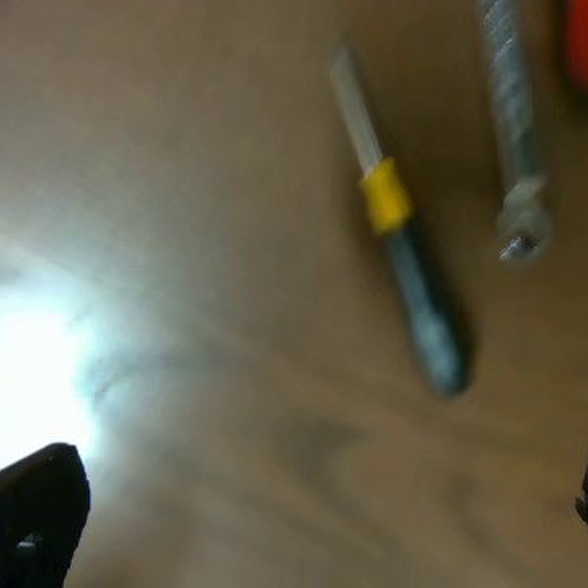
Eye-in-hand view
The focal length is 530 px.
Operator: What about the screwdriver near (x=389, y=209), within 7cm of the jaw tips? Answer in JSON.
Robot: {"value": false}
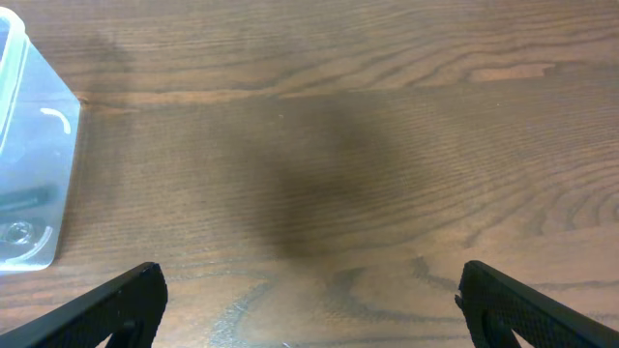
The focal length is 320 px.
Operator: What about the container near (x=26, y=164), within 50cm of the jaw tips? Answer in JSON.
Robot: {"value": true}
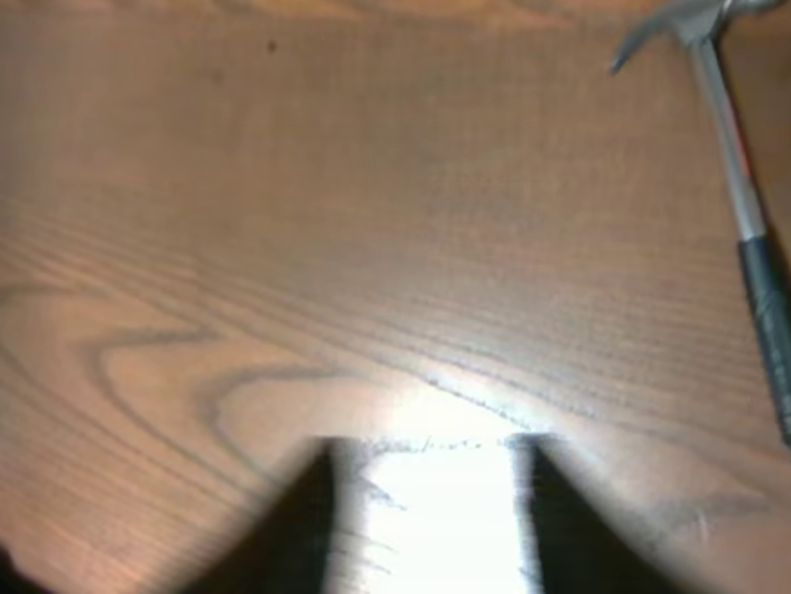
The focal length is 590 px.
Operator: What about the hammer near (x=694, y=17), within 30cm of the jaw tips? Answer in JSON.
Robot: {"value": true}
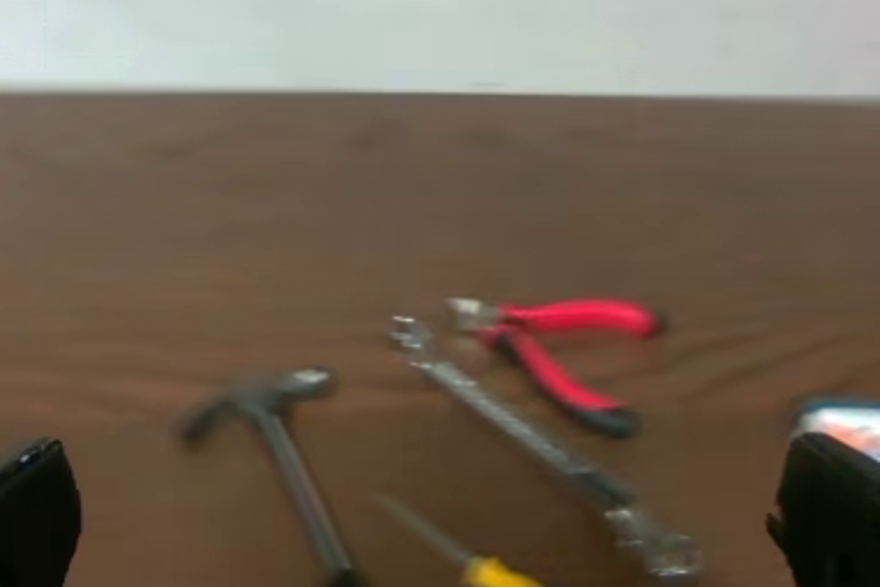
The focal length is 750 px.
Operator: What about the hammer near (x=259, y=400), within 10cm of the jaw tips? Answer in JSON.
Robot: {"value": false}
